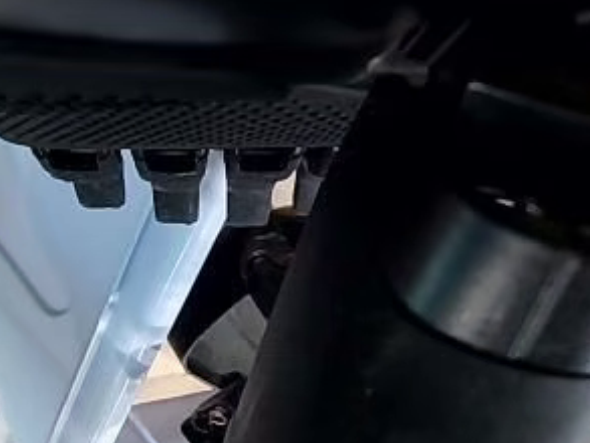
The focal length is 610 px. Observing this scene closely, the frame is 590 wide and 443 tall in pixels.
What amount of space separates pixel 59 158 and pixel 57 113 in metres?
0.040

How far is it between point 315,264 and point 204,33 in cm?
2.7

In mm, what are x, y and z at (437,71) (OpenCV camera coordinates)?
(14, -15, 64)

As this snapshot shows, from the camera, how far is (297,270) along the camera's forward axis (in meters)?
0.071

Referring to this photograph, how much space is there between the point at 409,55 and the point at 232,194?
10.3 centimetres

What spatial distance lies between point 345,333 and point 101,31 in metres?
0.040

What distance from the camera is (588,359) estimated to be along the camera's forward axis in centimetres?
6.0

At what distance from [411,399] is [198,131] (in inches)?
2.09

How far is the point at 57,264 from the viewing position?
0.321 meters

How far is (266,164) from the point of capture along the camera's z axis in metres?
0.145

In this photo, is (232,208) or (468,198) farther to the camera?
(232,208)

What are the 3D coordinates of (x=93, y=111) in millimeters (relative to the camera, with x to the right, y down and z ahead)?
(-28, -15, 84)

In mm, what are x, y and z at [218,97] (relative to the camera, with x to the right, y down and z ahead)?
(-10, -15, 77)

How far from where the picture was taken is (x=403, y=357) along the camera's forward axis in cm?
6.1

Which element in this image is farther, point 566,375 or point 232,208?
point 232,208

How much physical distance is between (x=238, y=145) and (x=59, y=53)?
43 mm

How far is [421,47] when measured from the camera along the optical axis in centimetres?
6.4

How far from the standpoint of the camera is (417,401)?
62 mm

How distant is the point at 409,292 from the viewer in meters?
0.060

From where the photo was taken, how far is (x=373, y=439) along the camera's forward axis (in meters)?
0.065
